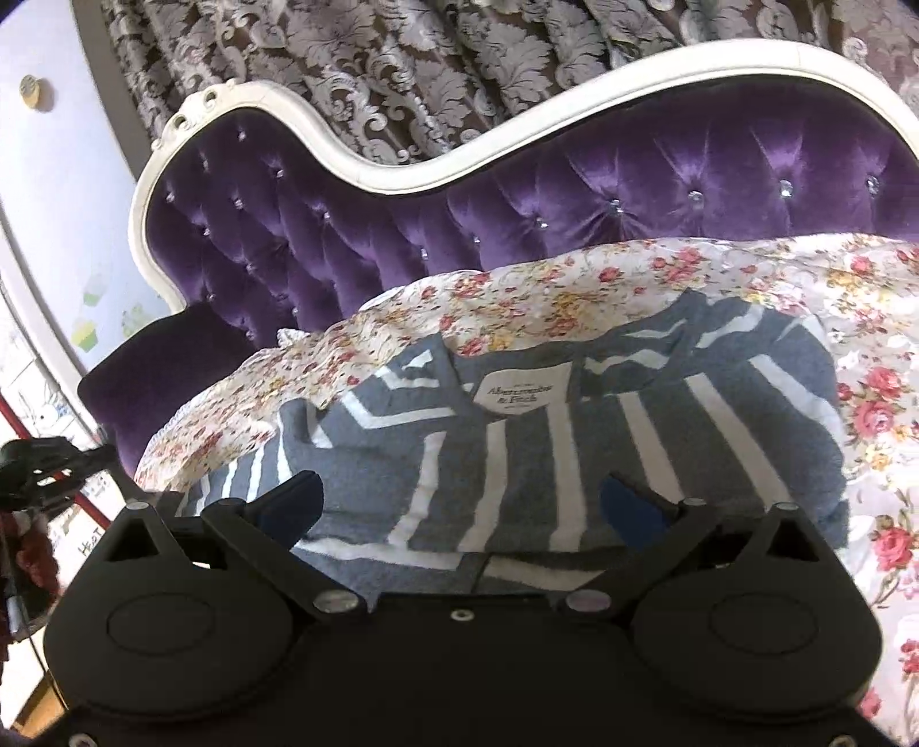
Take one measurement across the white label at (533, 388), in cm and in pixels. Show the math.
Physical size ≈ 6.5 cm
Edges: (474, 396), (567, 384)
Size in the image = √((567 − 474)² + (396 − 384)²) = 94 px
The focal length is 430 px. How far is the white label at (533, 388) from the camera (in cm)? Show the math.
Depth = focal length × physical size / size in the image = 430 × 6.5 / 94 = 29.7 cm
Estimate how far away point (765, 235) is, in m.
0.315
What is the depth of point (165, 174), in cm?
61.5
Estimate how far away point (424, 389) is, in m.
0.328
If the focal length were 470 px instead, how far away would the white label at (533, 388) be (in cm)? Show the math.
Depth = focal length × physical size / size in the image = 470 × 6.5 / 94 = 32.5 cm
